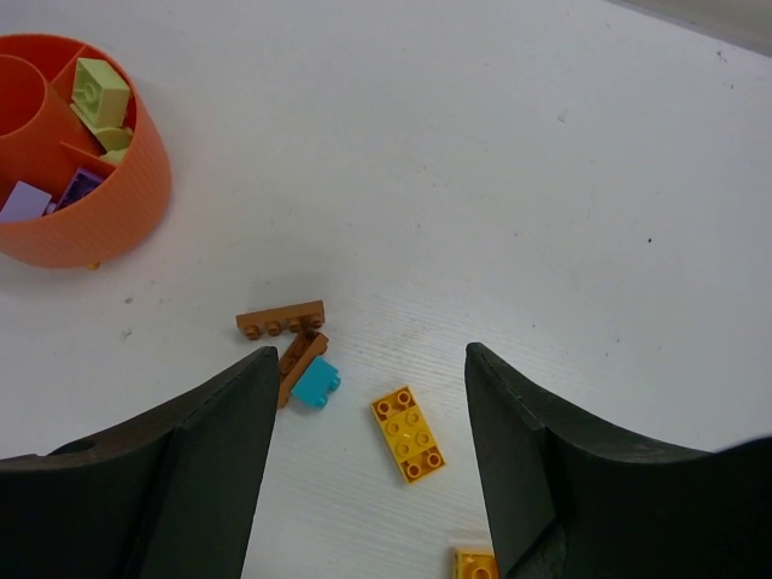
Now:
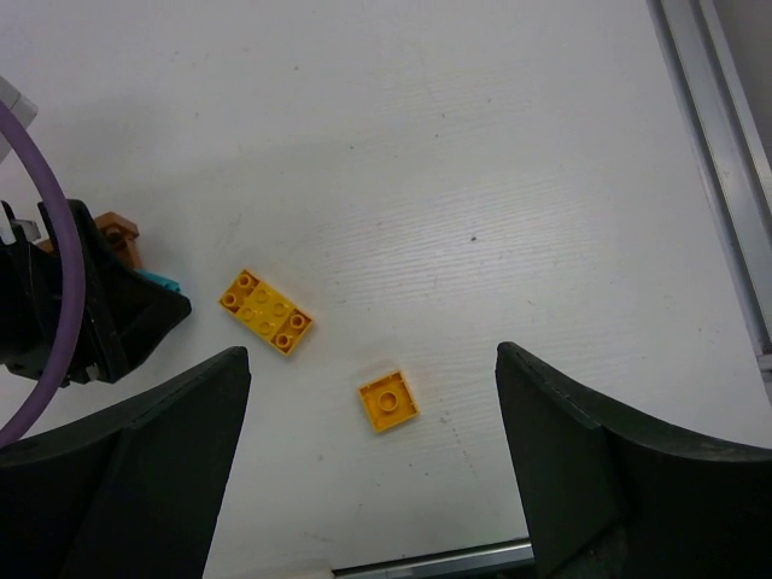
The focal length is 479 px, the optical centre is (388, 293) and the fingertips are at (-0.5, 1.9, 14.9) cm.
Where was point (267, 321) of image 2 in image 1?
[407, 445]
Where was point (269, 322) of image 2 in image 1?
[409, 447]
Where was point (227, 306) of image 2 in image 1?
[378, 412]
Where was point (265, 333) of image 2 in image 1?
[400, 454]
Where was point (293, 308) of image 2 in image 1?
[434, 445]
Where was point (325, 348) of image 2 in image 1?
[438, 491]
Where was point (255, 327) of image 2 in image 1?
[393, 443]
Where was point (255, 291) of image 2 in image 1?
[407, 411]
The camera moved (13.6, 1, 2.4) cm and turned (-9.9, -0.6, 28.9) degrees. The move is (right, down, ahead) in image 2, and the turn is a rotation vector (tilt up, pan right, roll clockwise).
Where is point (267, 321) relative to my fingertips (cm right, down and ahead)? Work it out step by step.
Match in image 1: (407, 445)
Lens distortion: small
Without the rotation = (407, 445) rotated by (9.9, 0.6, -28.9) degrees = (460, 333)
Shift in x = 460 − 267 = 193 px
Pixels from centre = 460 − 388 = 72 px
Depth = (focal length × move right − pixels from centre × move ahead) / shift = (479 × 13.6 − 72 × 2.4) / 193 = (6514.4 − 172.8) / 193 = 6341.6 / 193 = 32.9 cm
Right of the camera = (x − centre x) × depth / focal length = (267 − 388) × 32.9 / 479 = -8.3 cm
Down from the camera = (y − centre y) × depth / focal length = (321 − 293) × 32.9 / 479 = 1.9 cm
From the fingertips = (right, down, depth) − fingertips = (-8.3, 1.9, 32.9) − (-0.5, 1.9, 14.9) = (-7.8, 0.0, 18.0) cm
Between the fingers? no
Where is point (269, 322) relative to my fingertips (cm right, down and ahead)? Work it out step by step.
Match in image 1: (409, 447)
Lens distortion: small
Without the rotation = (409, 447) rotated by (9.9, 0.6, -28.9) degrees = (462, 334)
Shift in x = 462 − 269 = 193 px
Pixels from centre = 462 − 388 = 74 px
Depth = (focal length × move right − pixels from centre × move ahead) / shift = (479 × 13.6 − 74 × 2.4) / 193 = (6514.4 − 177.6) / 193 = 6336.8 / 193 = 32.8 cm
Right of the camera = (x − centre x) × depth / focal length = (269 − 388) × 32.8 / 479 = -8.1 cm
Down from the camera = (y − centre y) × depth / focal length = (322 − 293) × 32.8 / 479 = 2.0 cm
From the fingertips = (right, down, depth) − fingertips = (-8.1, 2.0, 32.8) − (-0.5, 1.9, 14.9) = (-7.6, 0.1, 17.9) cm
Between the fingers? no
